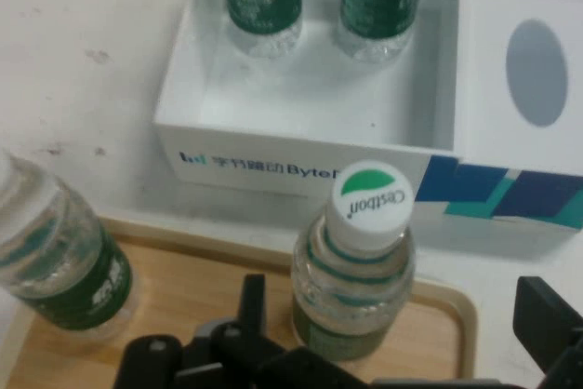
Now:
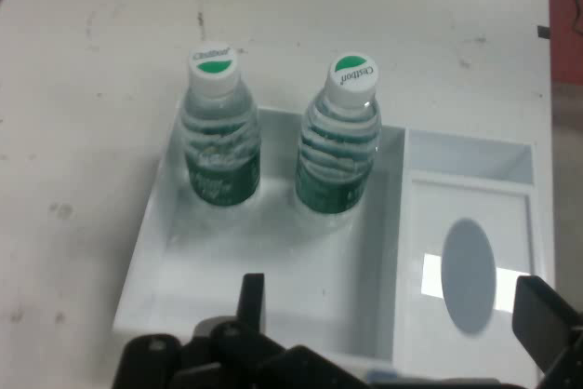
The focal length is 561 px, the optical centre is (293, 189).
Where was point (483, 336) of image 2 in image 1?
[556, 128]
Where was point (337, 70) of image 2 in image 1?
out of view
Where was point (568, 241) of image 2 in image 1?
out of view
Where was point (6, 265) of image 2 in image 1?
[45, 106]
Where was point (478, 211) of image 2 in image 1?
[545, 11]
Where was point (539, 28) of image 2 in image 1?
out of view
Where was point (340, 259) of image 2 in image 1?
[391, 93]
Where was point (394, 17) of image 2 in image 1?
out of view
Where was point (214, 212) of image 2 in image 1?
[255, 46]
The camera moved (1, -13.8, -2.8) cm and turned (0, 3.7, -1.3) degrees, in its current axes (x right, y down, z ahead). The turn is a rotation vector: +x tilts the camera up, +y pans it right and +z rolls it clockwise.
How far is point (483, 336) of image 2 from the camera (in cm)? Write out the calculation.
Match in image 1: (556, 128)
Lens distortion: small
Without the rotation = (556, 128) rotated by (0, -3.7, 1.3) degrees = (514, 135)
Parallax in y = 135 − 336 = -201 px
Pixels from centre = 135 − 189 = -54 px
Depth = (focal length × move down − pixels from centre × move ahead) ÷ parallax = (561 × (-13.8) − (-54) × (-2.8)) ÷ (-201) = (-7741.8 − 151.2) ÷ (-201) = -7893 ÷ (-201) = 39.3 cm
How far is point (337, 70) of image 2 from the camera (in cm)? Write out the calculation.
Match in image 1: out of view, so can't triangulate
Depth ≈ 35.7 cm
